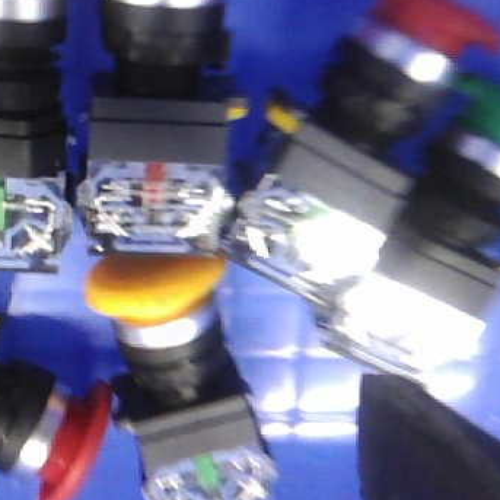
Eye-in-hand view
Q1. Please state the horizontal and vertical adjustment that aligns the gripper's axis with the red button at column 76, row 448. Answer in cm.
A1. You'd move 2.2 centimeters to the left and 3.7 centimeters down.

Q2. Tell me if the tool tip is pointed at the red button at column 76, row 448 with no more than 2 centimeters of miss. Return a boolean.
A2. False

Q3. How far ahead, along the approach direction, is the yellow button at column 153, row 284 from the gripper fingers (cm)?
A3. 5.8 centimeters ahead.

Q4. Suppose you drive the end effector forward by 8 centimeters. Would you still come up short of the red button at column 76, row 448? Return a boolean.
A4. False

